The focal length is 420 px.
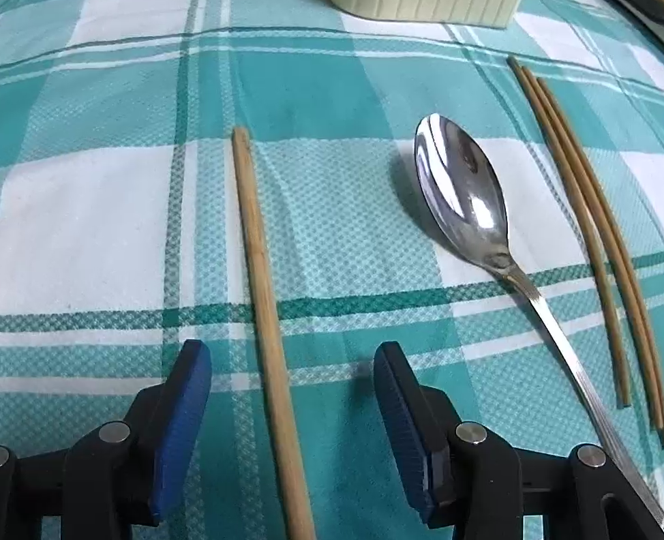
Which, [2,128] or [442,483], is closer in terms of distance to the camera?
[442,483]

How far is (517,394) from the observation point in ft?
0.435

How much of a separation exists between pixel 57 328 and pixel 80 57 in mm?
163

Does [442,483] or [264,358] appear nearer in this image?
[442,483]

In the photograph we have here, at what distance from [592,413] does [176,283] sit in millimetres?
159

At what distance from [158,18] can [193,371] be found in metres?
0.224

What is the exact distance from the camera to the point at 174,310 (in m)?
0.128

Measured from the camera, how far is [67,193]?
0.141m

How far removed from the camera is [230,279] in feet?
0.449

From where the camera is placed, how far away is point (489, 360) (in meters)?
0.138

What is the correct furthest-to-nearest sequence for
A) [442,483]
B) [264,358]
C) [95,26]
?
[95,26] > [264,358] > [442,483]

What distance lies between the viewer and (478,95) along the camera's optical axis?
0.702 ft

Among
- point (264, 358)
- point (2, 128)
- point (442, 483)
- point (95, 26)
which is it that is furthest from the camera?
point (95, 26)

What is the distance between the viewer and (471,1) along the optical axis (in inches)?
9.60

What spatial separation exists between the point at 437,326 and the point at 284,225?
6.5 centimetres

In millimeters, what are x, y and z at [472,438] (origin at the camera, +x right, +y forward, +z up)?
(30, 80, -35)

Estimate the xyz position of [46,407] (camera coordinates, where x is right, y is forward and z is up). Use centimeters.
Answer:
(-8.7, 10.3, -4.4)

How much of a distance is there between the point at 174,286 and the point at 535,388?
5.13 inches

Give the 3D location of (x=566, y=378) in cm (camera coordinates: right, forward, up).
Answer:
(8.9, 13.8, -4.1)

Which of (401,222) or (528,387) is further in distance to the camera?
(401,222)

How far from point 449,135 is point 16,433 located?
0.611 feet

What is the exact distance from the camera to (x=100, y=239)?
0.135 meters

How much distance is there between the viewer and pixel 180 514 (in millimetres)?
98
